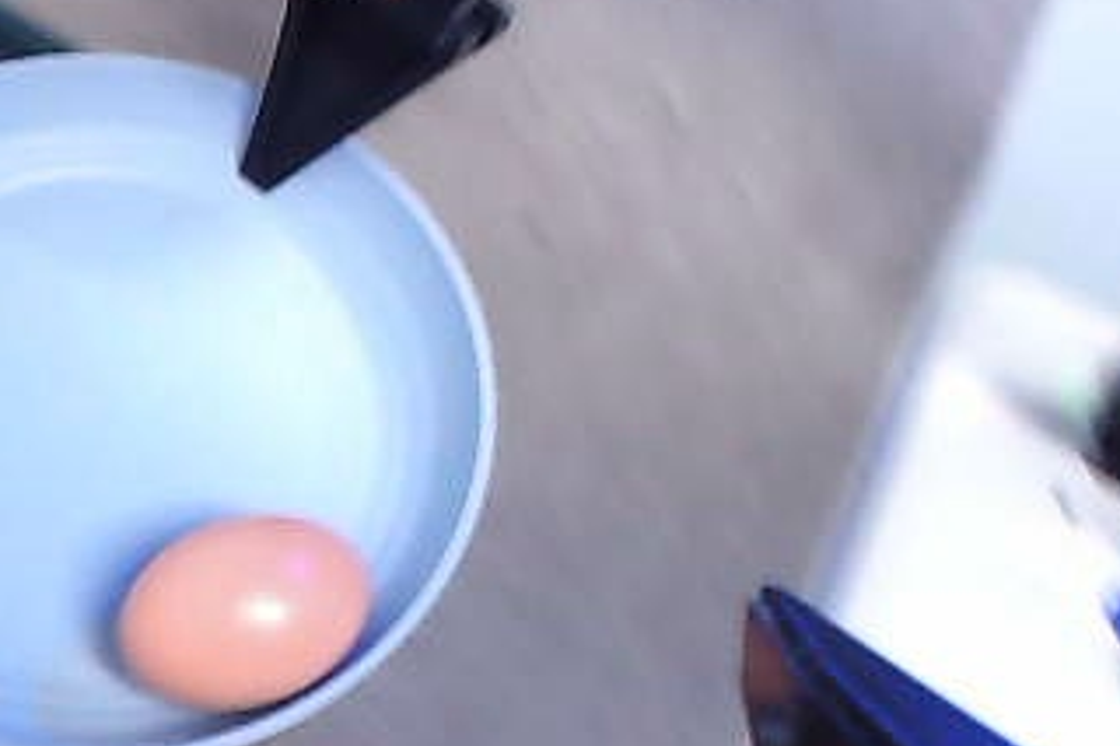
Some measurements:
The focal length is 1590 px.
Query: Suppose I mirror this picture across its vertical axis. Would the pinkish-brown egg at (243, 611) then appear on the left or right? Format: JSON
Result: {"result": "right"}
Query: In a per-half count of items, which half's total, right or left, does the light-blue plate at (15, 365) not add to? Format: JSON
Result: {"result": "right"}
